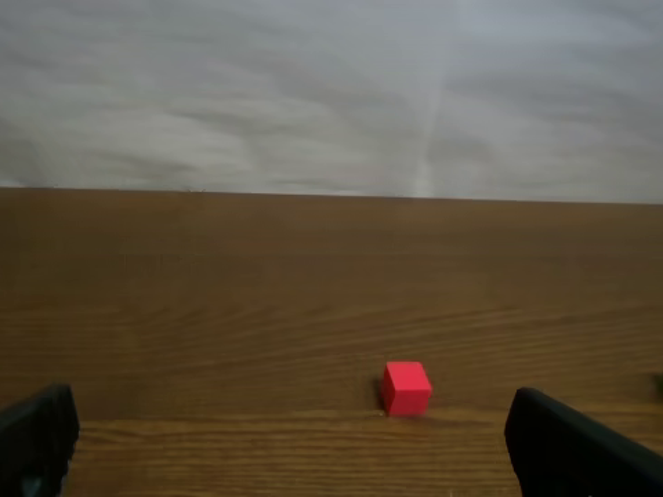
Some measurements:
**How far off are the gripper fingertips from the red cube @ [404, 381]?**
About 0.234m.

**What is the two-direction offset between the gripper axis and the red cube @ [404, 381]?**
0.071m to the right; 0.145m down.

